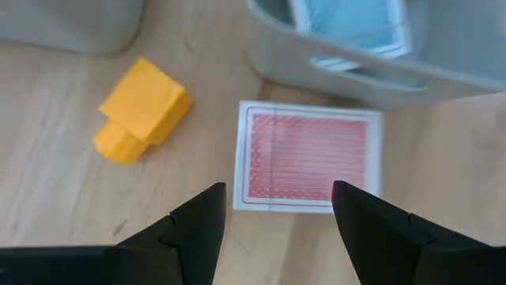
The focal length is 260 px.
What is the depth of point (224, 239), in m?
0.168
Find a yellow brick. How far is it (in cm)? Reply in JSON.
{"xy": [142, 110], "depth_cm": 13.8}
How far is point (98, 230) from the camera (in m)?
0.161
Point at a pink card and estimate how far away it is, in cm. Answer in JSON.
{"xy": [307, 155], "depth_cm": 15.9}
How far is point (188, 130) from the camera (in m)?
0.171
